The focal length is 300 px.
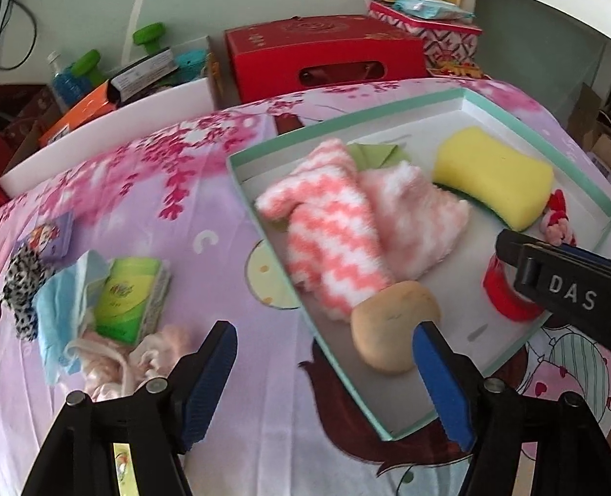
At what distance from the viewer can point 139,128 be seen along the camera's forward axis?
13.54 inches

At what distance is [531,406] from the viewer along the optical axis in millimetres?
59

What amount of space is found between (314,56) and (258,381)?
1.453 feet

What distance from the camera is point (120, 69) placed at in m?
0.493

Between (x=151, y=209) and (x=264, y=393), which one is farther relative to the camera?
(x=151, y=209)

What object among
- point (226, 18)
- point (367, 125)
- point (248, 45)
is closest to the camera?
point (367, 125)

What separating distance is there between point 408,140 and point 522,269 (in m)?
0.215

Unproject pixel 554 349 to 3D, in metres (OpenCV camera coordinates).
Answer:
(0.166, 0.069, 0.141)

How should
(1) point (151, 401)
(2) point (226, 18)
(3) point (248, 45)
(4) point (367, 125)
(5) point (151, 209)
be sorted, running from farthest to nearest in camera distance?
(2) point (226, 18) > (3) point (248, 45) > (4) point (367, 125) > (5) point (151, 209) > (1) point (151, 401)

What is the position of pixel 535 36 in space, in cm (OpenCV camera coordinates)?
(82.4, -78.5, 63.9)

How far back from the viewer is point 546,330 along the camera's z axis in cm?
15.0

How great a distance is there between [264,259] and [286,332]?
0.058 m

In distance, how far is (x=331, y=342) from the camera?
16.9 cm

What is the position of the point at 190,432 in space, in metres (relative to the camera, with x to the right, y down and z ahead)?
(-0.032, 0.050, 0.066)

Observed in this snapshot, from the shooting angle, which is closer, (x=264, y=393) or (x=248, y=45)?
(x=264, y=393)

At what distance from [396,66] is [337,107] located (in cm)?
22.2

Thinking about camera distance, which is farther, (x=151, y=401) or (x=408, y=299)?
(x=408, y=299)

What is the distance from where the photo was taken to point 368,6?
53.8 centimetres

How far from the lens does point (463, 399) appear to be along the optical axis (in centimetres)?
6.5

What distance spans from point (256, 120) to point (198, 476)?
1.087ft

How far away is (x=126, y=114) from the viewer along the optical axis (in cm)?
32.4

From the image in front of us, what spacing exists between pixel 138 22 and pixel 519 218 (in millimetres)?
737

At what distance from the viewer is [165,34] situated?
1.562 feet
